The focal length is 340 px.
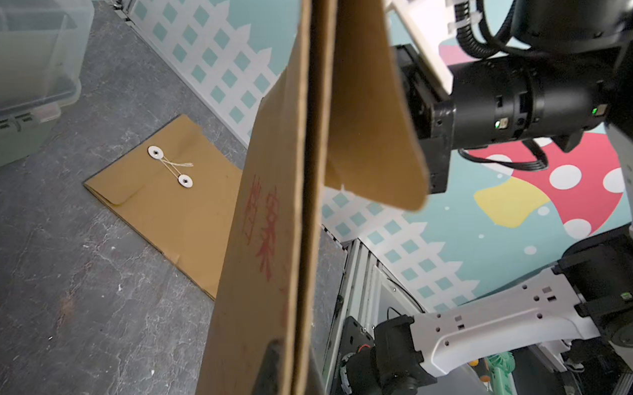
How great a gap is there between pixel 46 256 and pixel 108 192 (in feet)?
0.35

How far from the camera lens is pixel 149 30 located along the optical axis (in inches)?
26.59

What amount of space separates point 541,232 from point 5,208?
88.7cm

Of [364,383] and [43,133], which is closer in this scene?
[43,133]

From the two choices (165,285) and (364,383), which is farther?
(364,383)

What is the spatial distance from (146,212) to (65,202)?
96 millimetres

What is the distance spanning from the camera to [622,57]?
0.22 metres

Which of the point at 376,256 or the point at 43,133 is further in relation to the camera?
the point at 376,256

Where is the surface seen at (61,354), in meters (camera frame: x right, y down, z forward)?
(-0.243, 0.139, 0.309)

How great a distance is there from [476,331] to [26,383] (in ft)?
1.51

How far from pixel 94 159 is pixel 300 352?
1.546 feet

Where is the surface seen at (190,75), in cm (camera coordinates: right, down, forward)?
(-28.2, -25.6, 71.0)

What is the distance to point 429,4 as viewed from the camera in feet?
0.63

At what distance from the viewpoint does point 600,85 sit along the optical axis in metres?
0.23

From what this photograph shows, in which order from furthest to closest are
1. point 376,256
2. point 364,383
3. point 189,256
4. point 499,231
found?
point 376,256, point 499,231, point 364,383, point 189,256

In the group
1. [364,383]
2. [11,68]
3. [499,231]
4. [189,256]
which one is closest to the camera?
[11,68]

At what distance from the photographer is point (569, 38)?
0.659ft

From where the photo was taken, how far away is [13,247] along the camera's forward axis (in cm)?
31.9

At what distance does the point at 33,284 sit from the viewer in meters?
0.32

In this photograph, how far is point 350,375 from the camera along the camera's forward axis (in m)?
0.51

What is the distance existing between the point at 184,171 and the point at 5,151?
0.766 feet

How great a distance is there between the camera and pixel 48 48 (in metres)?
0.29

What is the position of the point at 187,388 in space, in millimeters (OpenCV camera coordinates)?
(-144, 197, 377)
